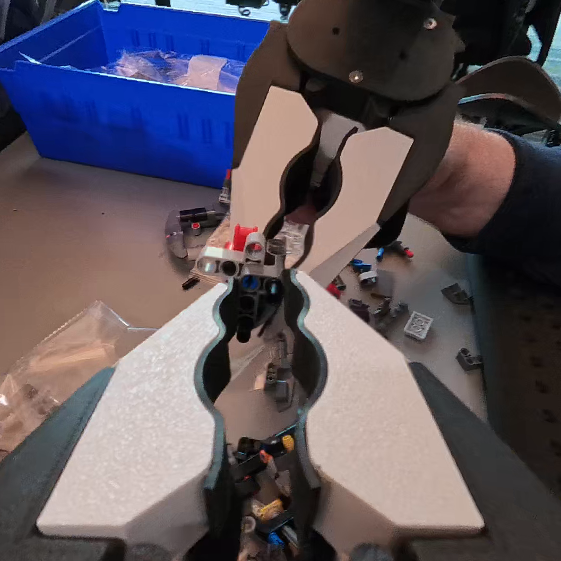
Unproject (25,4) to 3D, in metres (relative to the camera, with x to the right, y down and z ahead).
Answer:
(-0.284, -0.299, 0.497)

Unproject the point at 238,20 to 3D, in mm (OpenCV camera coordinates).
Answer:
(-52, -298, 538)

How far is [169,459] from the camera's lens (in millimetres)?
69

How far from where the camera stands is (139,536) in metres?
0.06

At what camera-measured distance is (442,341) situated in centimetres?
33.2

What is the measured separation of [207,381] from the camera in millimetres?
95

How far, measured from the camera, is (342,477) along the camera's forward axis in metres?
0.07

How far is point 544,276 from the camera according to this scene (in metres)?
0.34

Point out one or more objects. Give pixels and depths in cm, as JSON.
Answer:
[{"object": "blue bin", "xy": [112, 113], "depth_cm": 41.8}, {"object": "blue pin", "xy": [251, 283], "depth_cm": 14.3}]

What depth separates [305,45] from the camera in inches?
7.57

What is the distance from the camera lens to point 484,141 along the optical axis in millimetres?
290
